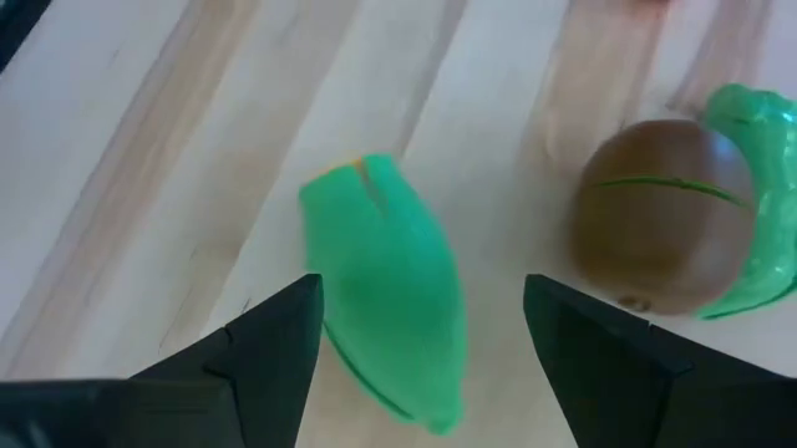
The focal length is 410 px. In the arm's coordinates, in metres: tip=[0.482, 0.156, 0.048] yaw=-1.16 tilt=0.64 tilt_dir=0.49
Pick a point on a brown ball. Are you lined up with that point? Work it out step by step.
Brown ball: pixel (654, 230)
Where the gripper would land, going straight down: (433, 301)
Error right in the image ≈ 0.065 m
Error up in the image ≈ 0.019 m
Image right, in the arm's axes = (cos(yaw), sin(yaw)) = (cos(-1.16), sin(-1.16)) = (0.399, -0.917)
Image up, in the arm's axes = (-sin(yaw), cos(yaw)) = (0.917, 0.399)
Move = error right · image right + error up · image up = 0.065 · (0.399, -0.917) + 0.019 · (0.917, 0.399) = (0.043, -0.052) m
Target = tip + move = (0.482, 0.156) + (0.043, -0.052) = (0.525, 0.104) m
Distance to move = √(0.043² + (-0.052)²) = 0.067 m
Lined up (within 0.02 m)? 0.067 ≥ 0.02, so no
